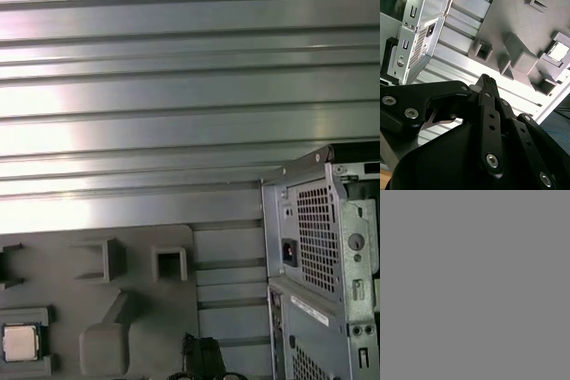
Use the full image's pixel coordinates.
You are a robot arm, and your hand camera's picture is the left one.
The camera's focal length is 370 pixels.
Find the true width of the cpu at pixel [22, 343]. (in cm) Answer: 3.5 cm.
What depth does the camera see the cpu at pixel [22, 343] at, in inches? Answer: 13.8 in.
